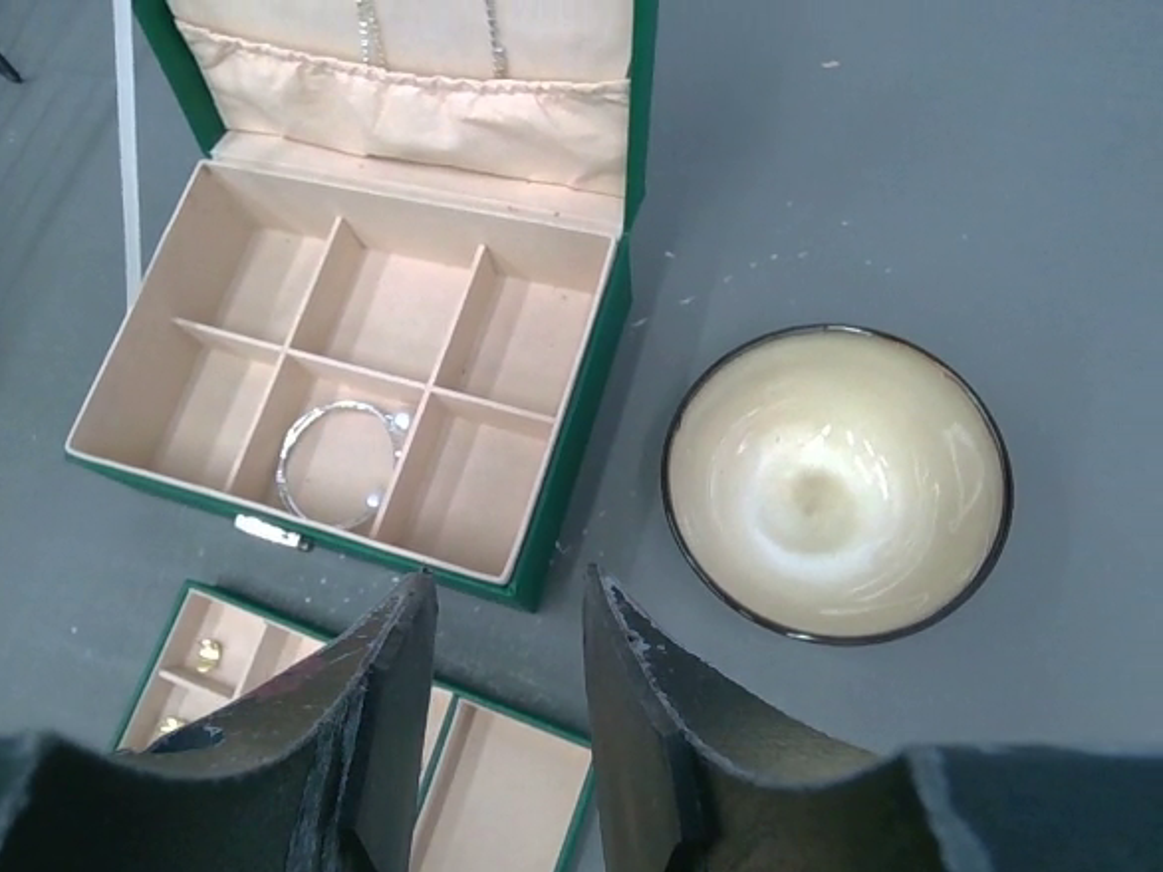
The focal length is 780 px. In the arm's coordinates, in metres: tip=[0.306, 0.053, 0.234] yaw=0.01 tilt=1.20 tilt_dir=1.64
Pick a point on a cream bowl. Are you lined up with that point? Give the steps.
Cream bowl: pixel (838, 477)
Where the gripper would land if lowered straight down: (585, 681)
Error right in the picture ≈ 0.118 m
Error up in the picture ≈ 0.087 m
Picture right, in the arm's axes = (cos(yaw), sin(yaw)) = (cos(0.01), sin(0.01)) = (1.000, 0.010)
Picture up, in the arm's axes = (-sin(yaw), cos(yaw)) = (-0.010, 1.000)
Move = error right · picture right + error up · picture up = 0.118 · (1.000, 0.010) + 0.087 · (-0.010, 1.000) = (0.117, 0.088) m
Target = tip + move = (0.306, 0.053) + (0.117, 0.088) = (0.423, 0.141) m
Distance to move = √(0.117² + 0.088²) = 0.146 m
Lined up (within 0.02 m)? 0.146 ≥ 0.02, so no
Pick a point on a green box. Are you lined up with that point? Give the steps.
Green box: pixel (441, 292)
Where the gripper would land if lowered straight down: (585, 681)
Error right in the picture ≈ -0.072 m
Error up in the picture ≈ 0.204 m
Picture right, in the arm's axes = (cos(yaw), sin(yaw)) = (cos(0.01), sin(0.01)) = (1.000, 0.010)
Picture up, in the arm's axes = (-sin(yaw), cos(yaw)) = (-0.010, 1.000)
Move = error right · picture right + error up · picture up = -0.072 · (1.000, 0.010) + 0.204 · (-0.010, 1.000) = (-0.074, 0.203) m
Target = tip + move = (0.306, 0.053) + (-0.074, 0.203) = (0.232, 0.256) m
Distance to move = √((-0.074)² + 0.203²) = 0.216 m
Lined up (within 0.02 m)? 0.216 ≥ 0.02, so no
